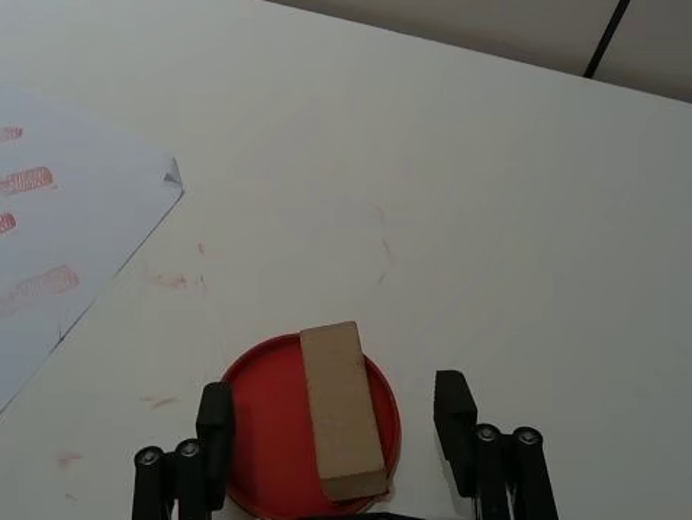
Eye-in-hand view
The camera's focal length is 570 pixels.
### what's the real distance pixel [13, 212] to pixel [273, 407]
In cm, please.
around 14.9 cm

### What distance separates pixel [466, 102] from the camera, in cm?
around 28.0 cm

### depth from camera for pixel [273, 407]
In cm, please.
around 19.5 cm

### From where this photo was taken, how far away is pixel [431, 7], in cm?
around 30.5 cm

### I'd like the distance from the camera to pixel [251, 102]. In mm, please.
around 280 mm

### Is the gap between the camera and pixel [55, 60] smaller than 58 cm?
yes

